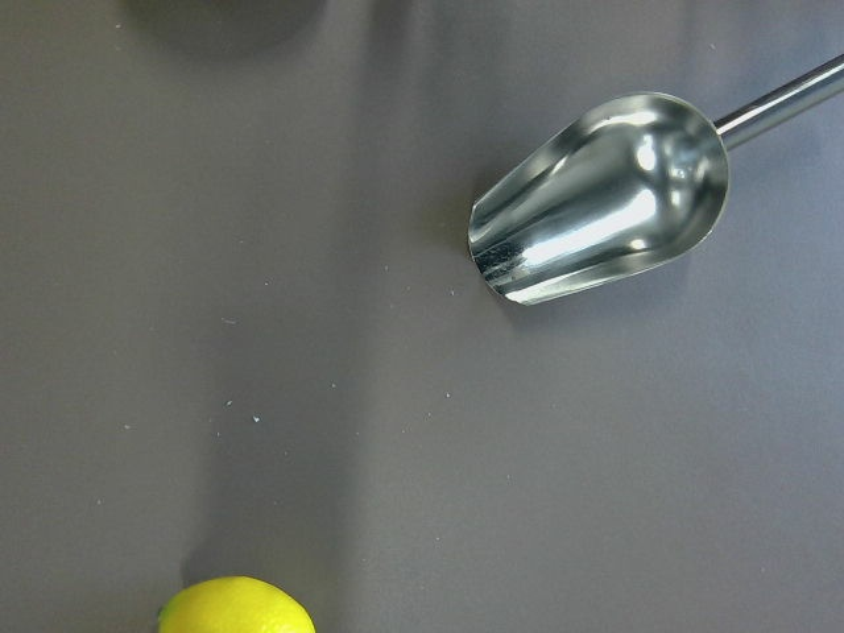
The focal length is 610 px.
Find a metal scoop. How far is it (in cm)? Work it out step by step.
Position in the image: (602, 198)
Opposite edges: (629, 96), (698, 243)
Size in the image = √((698 - 629)² + (243 - 96)²) = 162 px
Real size ≈ 9.2 cm
Depth = focal length · real size / size in the image = 610 · 9.2 / 162 = 34.6 cm
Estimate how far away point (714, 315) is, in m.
0.377
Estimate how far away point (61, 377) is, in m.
0.377
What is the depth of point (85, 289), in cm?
37.9
